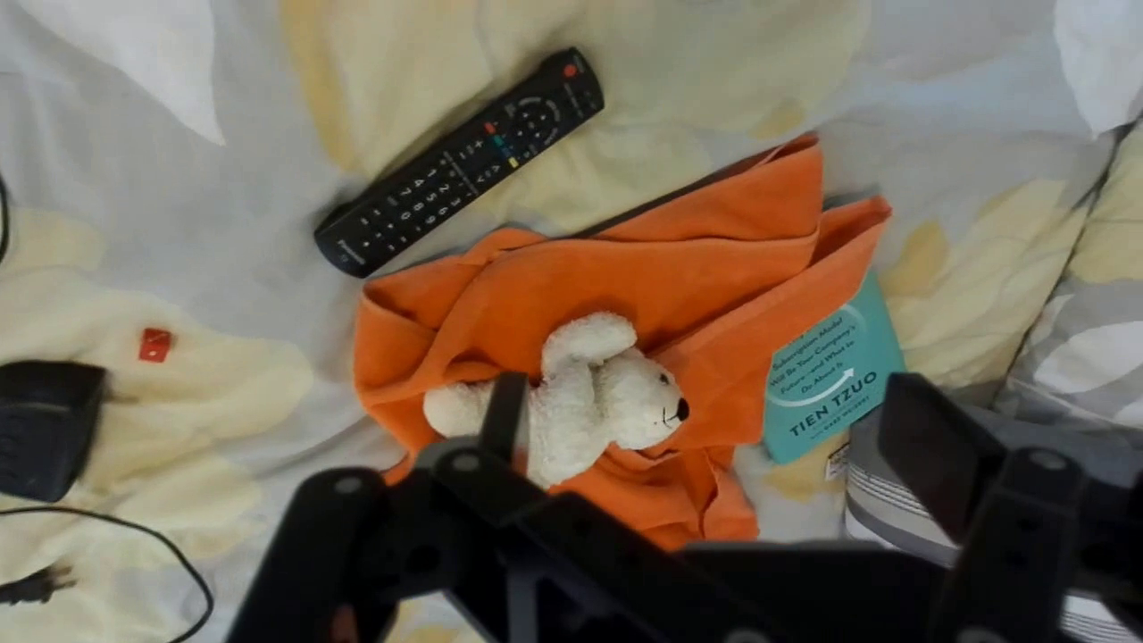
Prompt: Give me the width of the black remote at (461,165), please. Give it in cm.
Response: Around 4.8 cm across.

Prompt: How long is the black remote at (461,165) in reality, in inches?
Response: It comes to about 8.6 in.

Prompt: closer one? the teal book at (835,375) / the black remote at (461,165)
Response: Going with the black remote.

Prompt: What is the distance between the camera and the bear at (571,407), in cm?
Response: Depth: 45.5 cm.

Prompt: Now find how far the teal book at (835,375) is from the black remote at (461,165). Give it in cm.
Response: Roughly 40.9 cm.

